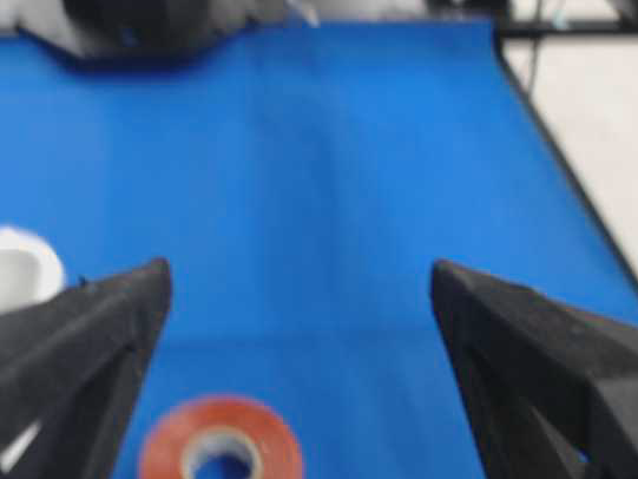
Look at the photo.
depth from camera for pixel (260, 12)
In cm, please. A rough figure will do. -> Close to 70 cm.
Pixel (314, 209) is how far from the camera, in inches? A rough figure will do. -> That's 20 in.
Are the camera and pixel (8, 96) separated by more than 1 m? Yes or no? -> no
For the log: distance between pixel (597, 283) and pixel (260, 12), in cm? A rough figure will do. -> About 40 cm.
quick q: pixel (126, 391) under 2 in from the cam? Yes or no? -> no
